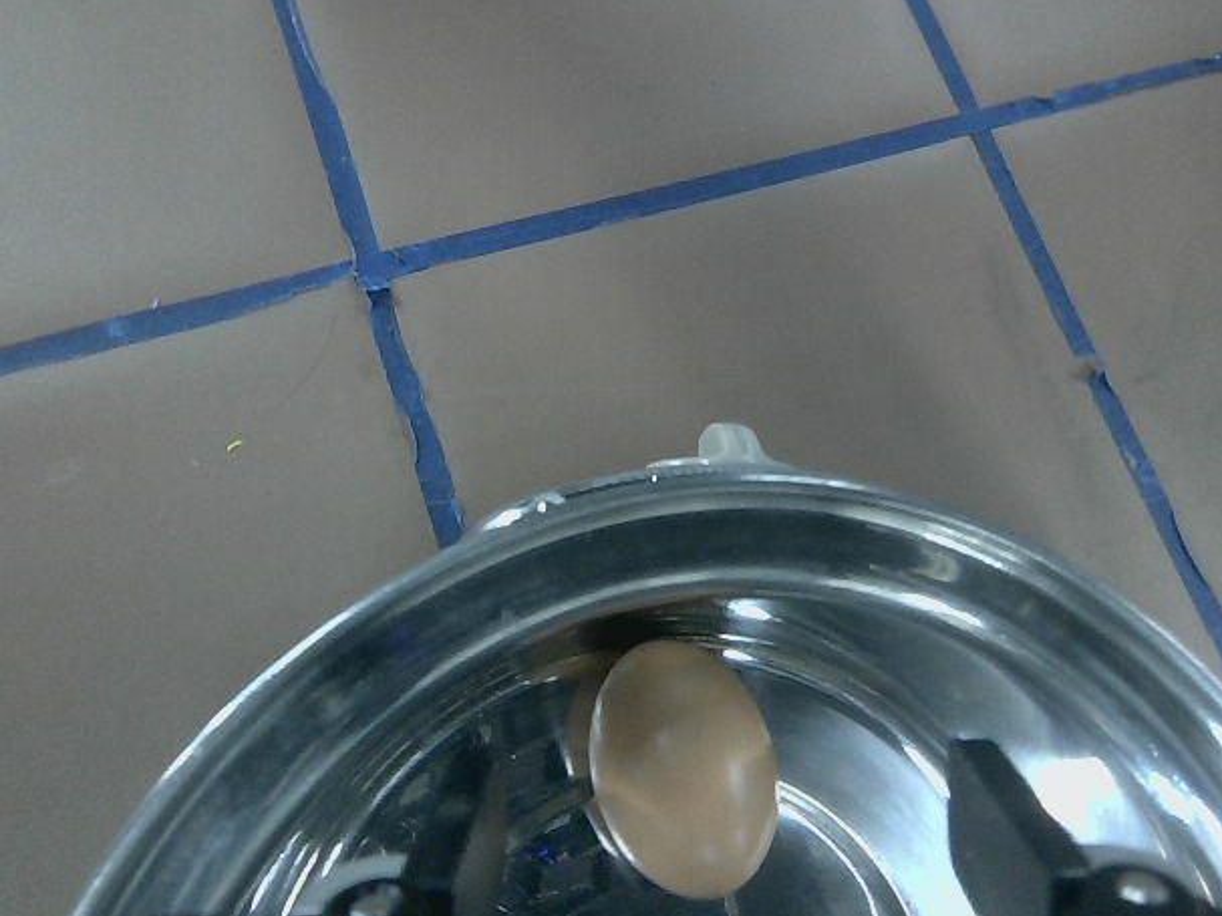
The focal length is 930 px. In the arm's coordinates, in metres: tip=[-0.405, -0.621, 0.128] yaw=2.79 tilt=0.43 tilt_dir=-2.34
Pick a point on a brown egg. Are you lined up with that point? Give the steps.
Brown egg: at (681, 753)
Going straight down, the gripper lands at: (657, 769)
Offset right in the picture: about 0.005 m
Offset up in the picture: about 0.004 m
Picture right, in the arm's axes = (cos(yaw), sin(yaw)) = (cos(2.79), sin(2.79)) = (-0.939, 0.344)
Picture up, in the arm's axes = (-sin(yaw), cos(yaw)) = (-0.344, -0.939)
Move = offset right * picture right + offset up * picture up = 0.005 * (-0.939, 0.344) + 0.004 * (-0.344, -0.939) = (-0.006, -0.002) m
Target = tip + move = (-0.405, -0.621) + (-0.006, -0.002) = (-0.411, -0.623) m
Length of the move = sqrt((-0.006)^2 + (-0.002)^2) = 0.006 m
Lined up (within 0.02 m)? 0.006 < 0.02, so yes
